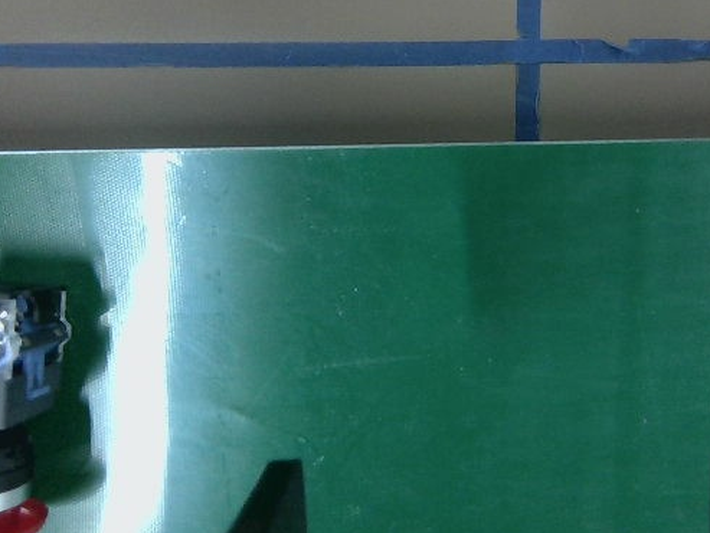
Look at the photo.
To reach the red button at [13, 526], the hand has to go left.
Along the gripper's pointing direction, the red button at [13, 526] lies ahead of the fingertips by 0.050 metres.
